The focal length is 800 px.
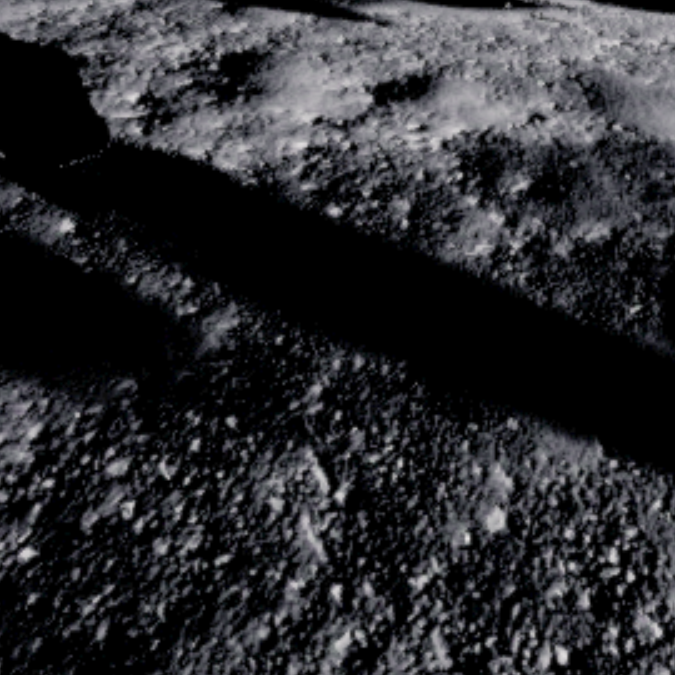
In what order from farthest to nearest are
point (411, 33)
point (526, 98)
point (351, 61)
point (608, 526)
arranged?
point (411, 33) > point (351, 61) > point (526, 98) > point (608, 526)

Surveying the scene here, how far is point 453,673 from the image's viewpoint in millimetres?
2176

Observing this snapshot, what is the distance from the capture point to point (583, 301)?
3325 mm

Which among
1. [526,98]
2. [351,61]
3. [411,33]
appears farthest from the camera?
[411,33]

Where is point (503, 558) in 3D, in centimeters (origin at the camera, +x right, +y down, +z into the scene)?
(46, 64, 244)

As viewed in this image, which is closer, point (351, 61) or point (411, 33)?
point (351, 61)

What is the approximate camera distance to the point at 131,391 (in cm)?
262

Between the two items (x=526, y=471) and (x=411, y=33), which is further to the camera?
(x=411, y=33)

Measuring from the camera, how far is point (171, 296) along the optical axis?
2.96 m

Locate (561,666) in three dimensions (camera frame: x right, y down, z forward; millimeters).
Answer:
(568, 855, 2240)

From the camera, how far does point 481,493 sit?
2.59 m

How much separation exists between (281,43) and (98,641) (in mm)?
4215

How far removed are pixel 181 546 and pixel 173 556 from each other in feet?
0.12

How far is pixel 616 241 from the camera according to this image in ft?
12.0

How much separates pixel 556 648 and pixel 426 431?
74 cm

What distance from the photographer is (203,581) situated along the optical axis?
2.21 metres

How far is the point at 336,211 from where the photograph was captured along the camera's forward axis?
349cm

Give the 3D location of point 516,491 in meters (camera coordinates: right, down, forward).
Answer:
(0.54, 0.47, 2.62)

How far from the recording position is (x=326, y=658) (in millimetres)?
2137

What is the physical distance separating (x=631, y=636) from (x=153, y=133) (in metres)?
2.87

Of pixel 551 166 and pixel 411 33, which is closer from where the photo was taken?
pixel 551 166

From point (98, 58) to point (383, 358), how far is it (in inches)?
117

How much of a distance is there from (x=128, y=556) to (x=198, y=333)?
35.1 inches
